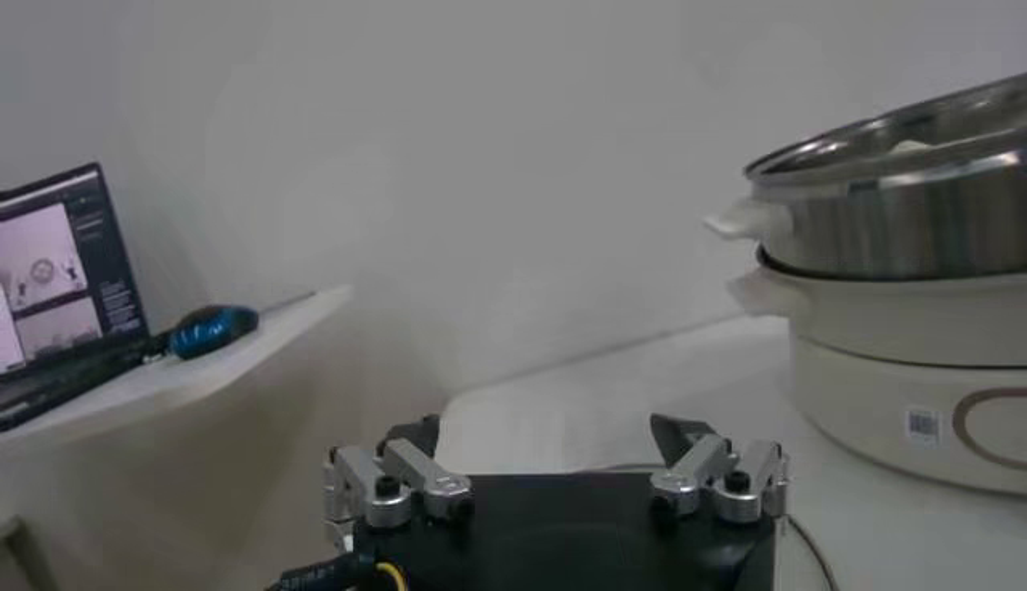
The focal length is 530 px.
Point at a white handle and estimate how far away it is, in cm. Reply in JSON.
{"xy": [758, 220], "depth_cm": 37.1}
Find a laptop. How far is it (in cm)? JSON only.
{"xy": [73, 320], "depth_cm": 69.1}
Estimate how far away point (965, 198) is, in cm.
26.5
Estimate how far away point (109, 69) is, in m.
0.709
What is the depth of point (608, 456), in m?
0.494
